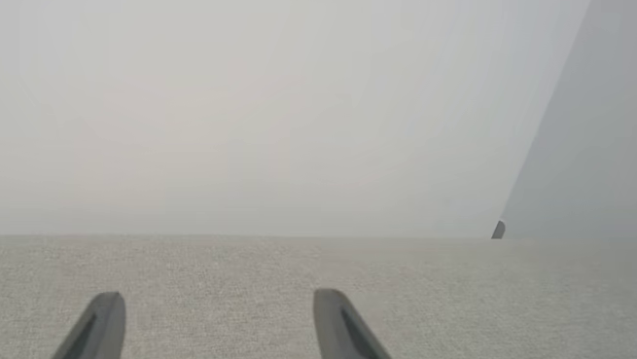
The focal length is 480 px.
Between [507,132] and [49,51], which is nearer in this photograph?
[49,51]

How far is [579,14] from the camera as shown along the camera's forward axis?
0.714 meters

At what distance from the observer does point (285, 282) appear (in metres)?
0.360

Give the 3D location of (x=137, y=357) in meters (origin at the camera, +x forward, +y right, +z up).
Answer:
(0.258, -0.104, -0.104)

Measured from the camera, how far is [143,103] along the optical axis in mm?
581

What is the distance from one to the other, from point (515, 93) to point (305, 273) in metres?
0.493

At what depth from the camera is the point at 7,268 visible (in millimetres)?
329

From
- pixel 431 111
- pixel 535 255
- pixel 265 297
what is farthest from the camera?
pixel 431 111

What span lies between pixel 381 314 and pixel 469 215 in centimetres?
50.3

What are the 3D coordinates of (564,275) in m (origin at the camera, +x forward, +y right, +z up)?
(0.456, 0.214, -0.086)

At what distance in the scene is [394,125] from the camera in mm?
699

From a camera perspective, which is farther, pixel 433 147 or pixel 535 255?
pixel 433 147

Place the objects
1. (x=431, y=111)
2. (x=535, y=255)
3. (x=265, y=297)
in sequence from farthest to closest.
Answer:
(x=431, y=111), (x=535, y=255), (x=265, y=297)

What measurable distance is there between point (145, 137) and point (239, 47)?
16.5cm

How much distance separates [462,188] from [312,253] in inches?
16.77

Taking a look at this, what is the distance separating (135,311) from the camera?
0.295m

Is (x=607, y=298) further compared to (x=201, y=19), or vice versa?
(x=201, y=19)

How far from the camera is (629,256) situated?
1.727ft

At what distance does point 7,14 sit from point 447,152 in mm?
605

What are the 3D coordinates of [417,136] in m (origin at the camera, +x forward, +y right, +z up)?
(0.717, 0.136, 0.060)

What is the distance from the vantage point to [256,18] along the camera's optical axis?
58.5cm

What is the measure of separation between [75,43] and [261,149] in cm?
26.7

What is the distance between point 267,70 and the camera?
2.016 feet
